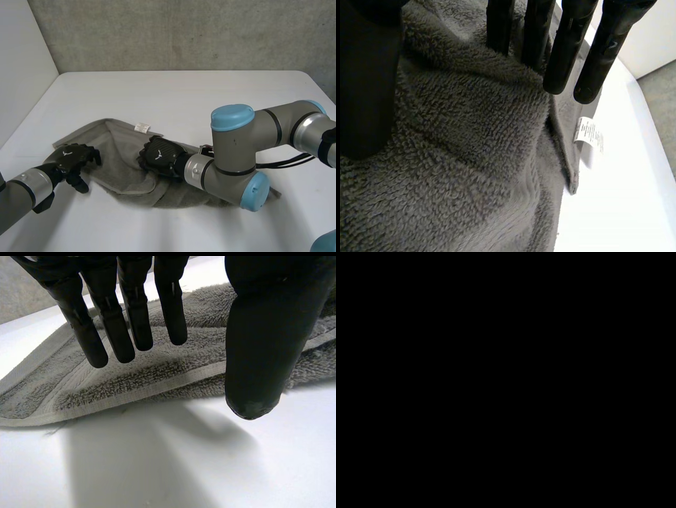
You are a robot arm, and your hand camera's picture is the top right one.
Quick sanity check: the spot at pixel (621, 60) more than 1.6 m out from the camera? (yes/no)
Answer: No.
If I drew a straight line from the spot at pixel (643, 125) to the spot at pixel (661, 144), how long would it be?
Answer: 0.095 m.
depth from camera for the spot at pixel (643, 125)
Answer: 0.602 m.
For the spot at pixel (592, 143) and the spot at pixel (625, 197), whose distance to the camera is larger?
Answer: The spot at pixel (625, 197).
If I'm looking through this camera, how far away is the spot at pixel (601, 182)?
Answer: 0.290 m.
